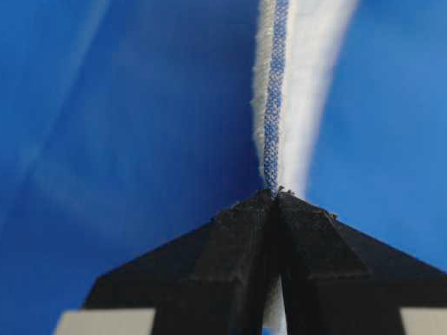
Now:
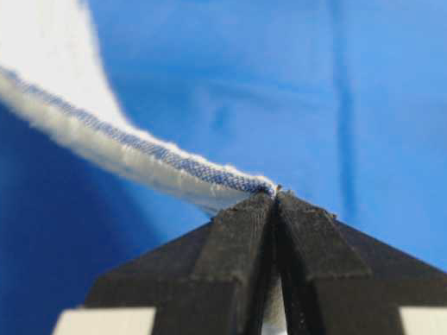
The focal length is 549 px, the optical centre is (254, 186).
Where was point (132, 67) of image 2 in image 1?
out of view
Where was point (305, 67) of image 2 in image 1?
out of view
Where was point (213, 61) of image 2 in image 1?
out of view
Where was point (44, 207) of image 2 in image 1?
[232, 33]
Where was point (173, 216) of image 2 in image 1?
[359, 71]
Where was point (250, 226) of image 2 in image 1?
on the gripper
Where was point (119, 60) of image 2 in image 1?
out of view
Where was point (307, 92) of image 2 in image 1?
out of view
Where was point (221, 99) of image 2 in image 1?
out of view
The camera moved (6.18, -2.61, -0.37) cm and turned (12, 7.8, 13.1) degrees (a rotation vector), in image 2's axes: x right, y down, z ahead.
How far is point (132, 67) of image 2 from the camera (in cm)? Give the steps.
In image 1: out of view, so can't triangulate
Depth by eye ≈ 42.2 cm
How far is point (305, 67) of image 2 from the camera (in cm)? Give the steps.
In image 1: out of view, so can't triangulate
Depth by eye ≈ 44.5 cm
